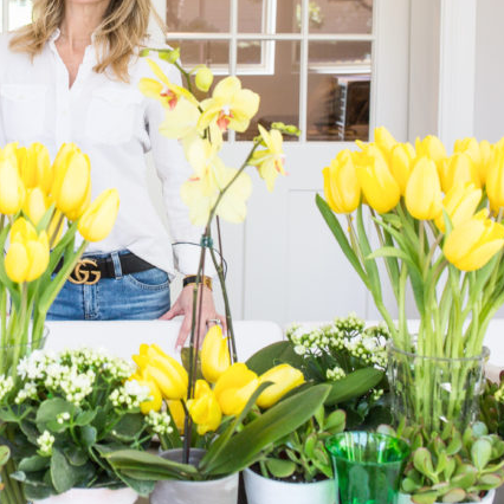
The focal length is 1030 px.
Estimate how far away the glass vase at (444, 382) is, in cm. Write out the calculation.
Opposite edges: (388, 381), (484, 381)
Physical span ≈ 10.2 cm
Span in pixels = 484 - 388 = 96 px
Distance = focal length * physical span / span in pixels = 1030 * 10.2 / 96 = 109.4 cm
